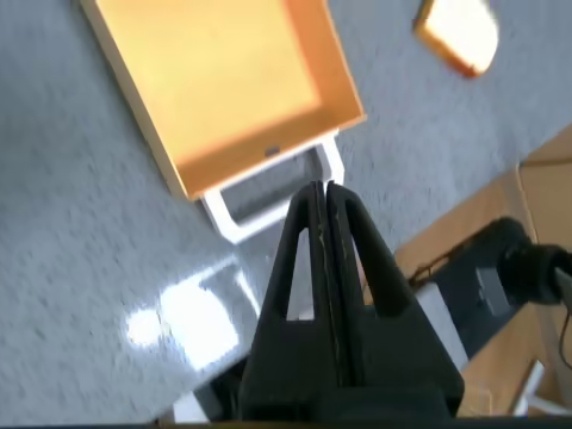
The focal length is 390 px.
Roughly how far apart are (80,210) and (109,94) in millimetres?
101

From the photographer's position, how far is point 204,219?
369mm

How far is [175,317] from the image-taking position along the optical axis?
14.09 inches

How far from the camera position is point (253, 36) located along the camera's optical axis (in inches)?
15.21

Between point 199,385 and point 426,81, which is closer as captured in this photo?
point 199,385

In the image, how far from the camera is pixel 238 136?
1.256 feet

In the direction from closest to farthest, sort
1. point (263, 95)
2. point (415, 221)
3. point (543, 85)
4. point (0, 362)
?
point (0, 362) < point (263, 95) < point (415, 221) < point (543, 85)

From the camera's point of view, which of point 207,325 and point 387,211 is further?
point 387,211

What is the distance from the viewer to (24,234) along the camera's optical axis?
0.303 meters

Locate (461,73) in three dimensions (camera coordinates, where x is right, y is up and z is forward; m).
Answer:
(0.244, 0.196, 0.528)

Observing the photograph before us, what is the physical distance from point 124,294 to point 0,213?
11.3 centimetres

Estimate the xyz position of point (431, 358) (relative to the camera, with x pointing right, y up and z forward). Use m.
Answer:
(0.027, -0.026, 0.070)

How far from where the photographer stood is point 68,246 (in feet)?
1.041

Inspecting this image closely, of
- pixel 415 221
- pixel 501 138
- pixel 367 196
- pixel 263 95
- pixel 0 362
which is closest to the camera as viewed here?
pixel 0 362

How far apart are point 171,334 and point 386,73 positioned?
15.07 inches

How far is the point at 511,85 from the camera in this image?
58.5 centimetres

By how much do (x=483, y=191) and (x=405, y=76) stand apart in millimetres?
209

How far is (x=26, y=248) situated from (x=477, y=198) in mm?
599

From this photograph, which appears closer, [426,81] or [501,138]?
[426,81]

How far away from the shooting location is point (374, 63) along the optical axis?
0.460 metres

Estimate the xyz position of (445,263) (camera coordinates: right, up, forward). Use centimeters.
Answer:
(24.0, -7.5, 57.6)

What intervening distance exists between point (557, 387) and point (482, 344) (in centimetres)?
199.7

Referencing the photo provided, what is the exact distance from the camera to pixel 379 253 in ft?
0.315
